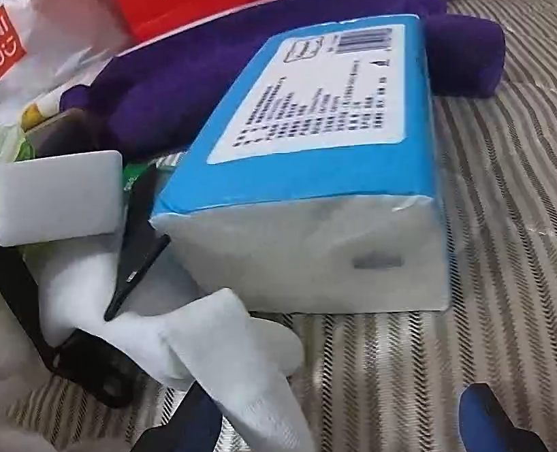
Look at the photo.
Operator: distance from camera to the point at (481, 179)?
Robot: I'd say 0.179 meters.
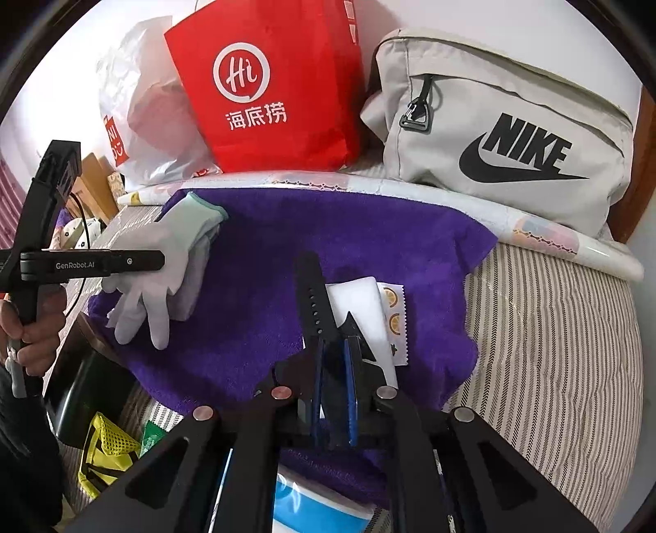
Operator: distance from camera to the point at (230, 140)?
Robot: I'd say 0.303 meters.
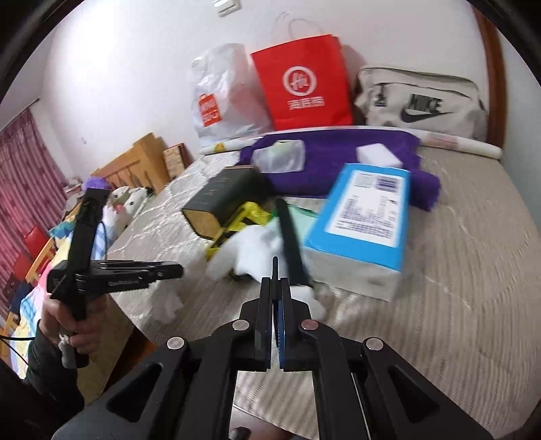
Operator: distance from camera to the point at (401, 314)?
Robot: I'd say 0.162 meters.
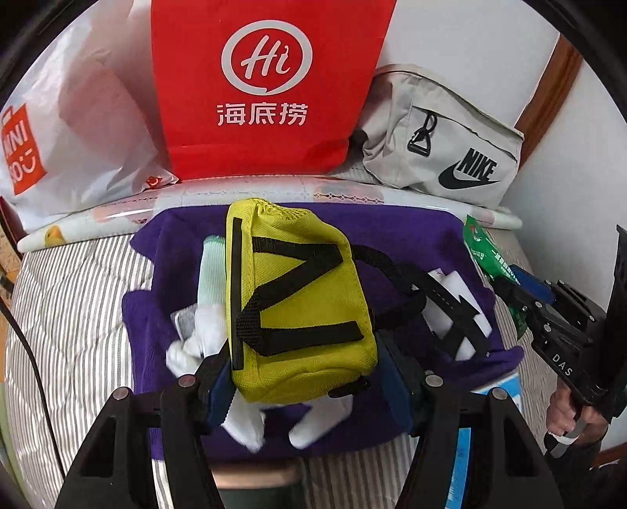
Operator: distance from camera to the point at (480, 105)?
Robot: I'd say 0.223 meters.
